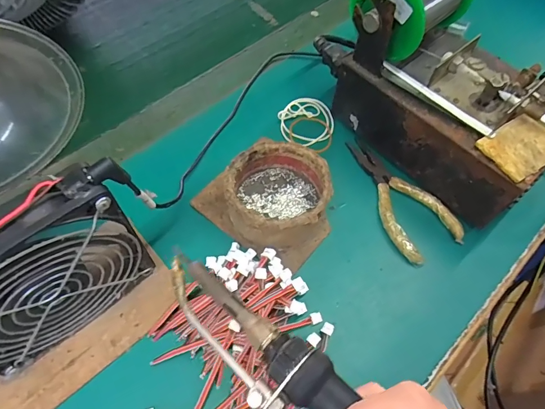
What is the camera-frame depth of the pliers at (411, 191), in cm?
34.6
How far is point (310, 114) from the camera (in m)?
0.385
